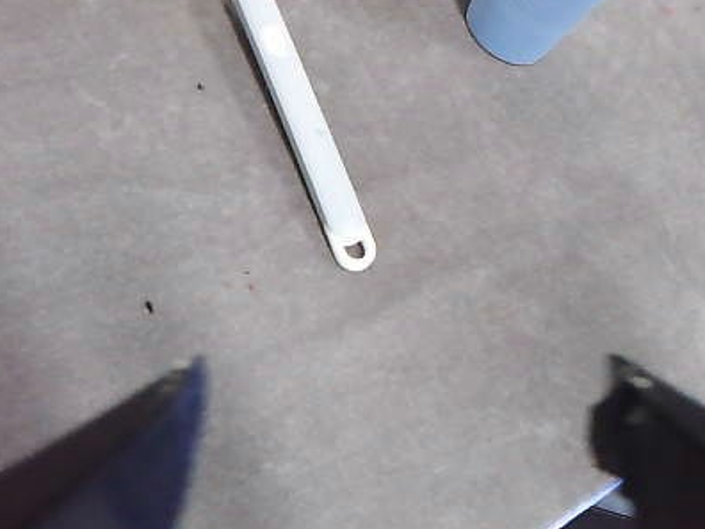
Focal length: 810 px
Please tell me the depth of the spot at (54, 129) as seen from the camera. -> About 0.35 meters from the camera.
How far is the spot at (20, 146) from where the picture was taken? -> The depth is 0.34 meters.
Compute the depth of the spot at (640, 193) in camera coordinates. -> The depth is 0.47 meters.
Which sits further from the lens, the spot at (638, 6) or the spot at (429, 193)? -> The spot at (638, 6), it's more distant.
